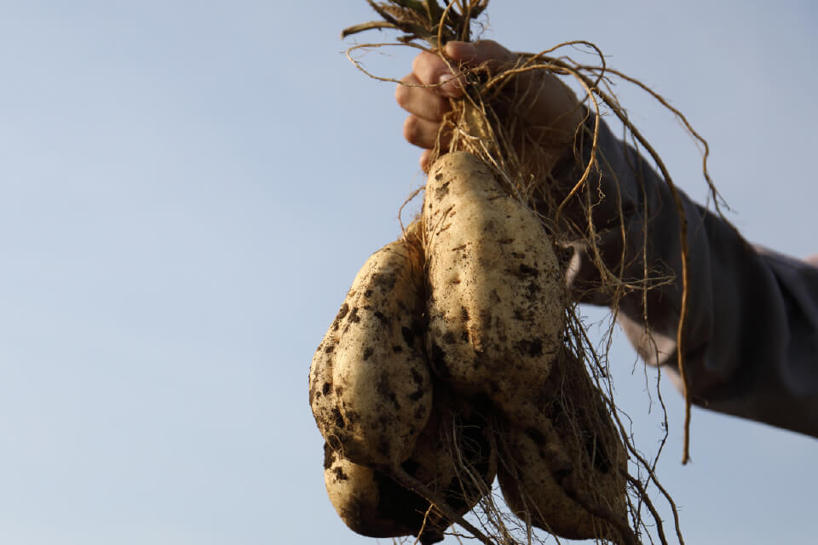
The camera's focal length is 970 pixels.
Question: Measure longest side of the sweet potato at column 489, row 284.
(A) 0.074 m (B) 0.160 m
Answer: B

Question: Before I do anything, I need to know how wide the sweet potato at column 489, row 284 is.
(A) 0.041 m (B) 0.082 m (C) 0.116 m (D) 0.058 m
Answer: B

